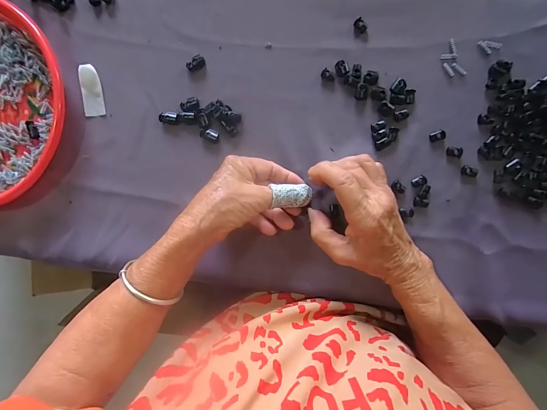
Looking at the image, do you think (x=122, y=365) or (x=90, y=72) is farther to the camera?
(x=90, y=72)

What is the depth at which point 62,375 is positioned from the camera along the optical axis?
0.211 meters

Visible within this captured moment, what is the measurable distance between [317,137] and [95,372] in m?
0.291

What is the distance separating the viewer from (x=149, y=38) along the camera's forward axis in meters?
0.321

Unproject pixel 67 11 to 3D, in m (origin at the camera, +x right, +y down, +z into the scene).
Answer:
(-0.238, -0.224, 0.331)

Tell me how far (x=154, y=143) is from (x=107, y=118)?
0.065m

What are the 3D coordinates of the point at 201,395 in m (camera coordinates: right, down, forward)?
(-0.048, 0.128, 0.192)

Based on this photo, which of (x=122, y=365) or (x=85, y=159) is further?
(x=85, y=159)

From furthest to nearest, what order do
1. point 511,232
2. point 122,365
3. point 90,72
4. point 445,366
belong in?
1. point 90,72
2. point 511,232
3. point 445,366
4. point 122,365

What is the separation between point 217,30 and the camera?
31.5 cm

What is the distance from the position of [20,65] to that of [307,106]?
1.107 feet

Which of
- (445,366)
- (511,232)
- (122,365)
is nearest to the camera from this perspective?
(122,365)

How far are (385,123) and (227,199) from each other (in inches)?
7.20

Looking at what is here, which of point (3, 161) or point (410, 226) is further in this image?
point (3, 161)

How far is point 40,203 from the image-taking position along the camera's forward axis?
13.90 inches

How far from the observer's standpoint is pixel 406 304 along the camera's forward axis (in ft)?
0.889

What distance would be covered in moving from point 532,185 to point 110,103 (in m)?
0.463

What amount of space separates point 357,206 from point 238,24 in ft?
0.776

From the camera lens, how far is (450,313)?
26.4cm

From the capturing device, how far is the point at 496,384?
25.4cm

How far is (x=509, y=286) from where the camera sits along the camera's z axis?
30.0 centimetres

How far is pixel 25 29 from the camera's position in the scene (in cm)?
32.1

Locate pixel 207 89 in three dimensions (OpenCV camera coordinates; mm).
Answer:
(-74, -129, 322)
